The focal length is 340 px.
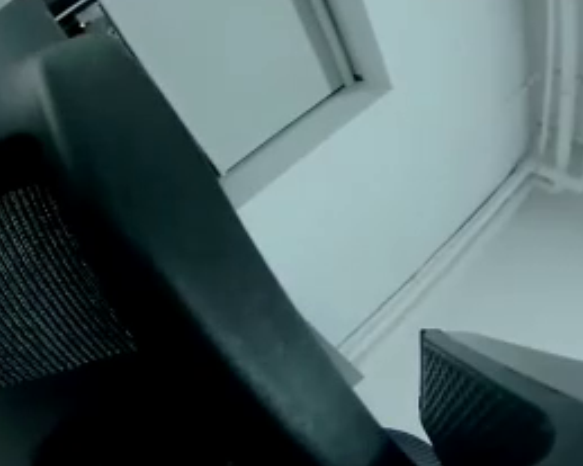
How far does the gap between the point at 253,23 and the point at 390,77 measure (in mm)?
499

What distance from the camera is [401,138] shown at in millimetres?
1220

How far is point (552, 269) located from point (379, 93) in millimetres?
1506

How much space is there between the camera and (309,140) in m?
1.088

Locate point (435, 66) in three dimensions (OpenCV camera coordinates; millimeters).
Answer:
(550, -631, 1130)

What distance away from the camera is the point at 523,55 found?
4.543 ft

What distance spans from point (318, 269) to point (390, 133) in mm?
586

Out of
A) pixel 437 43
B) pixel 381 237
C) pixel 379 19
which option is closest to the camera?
pixel 379 19

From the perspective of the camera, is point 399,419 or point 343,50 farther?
point 399,419

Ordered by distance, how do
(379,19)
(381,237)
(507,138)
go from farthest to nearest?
(507,138), (381,237), (379,19)

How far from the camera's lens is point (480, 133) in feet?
4.848

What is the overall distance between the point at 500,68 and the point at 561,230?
1118 millimetres

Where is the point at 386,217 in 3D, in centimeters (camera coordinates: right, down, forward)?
(39.2, -6.0, 139.0)

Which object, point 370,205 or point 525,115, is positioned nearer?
point 370,205

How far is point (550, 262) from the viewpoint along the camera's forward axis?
1.686 metres

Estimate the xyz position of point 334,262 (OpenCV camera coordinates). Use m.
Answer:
(0.168, 0.119, 1.360)

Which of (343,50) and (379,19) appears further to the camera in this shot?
(343,50)

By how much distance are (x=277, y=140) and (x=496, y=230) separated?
1.539 m

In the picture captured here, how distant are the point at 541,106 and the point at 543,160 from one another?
1.146 ft

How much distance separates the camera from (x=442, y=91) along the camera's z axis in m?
1.212

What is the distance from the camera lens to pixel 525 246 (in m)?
1.804

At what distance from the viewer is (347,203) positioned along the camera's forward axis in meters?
1.243

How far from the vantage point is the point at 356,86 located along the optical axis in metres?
1.180
